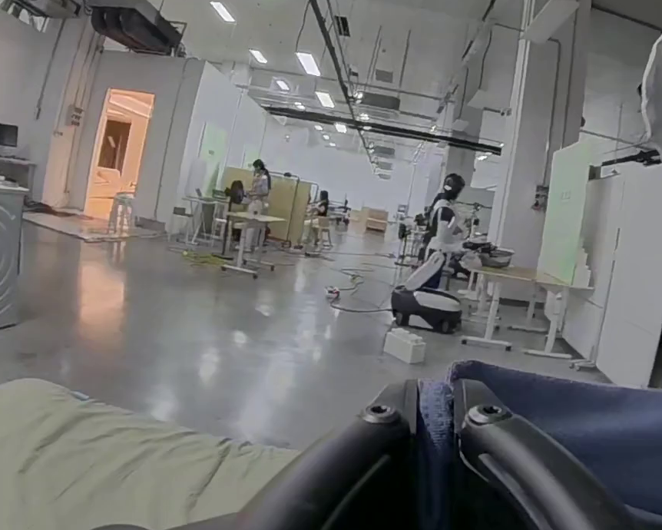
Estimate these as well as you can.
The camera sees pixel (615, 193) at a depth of 3.2 meters.
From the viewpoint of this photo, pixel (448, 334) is 4.1 meters away.
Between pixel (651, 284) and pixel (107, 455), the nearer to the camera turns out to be pixel (107, 455).
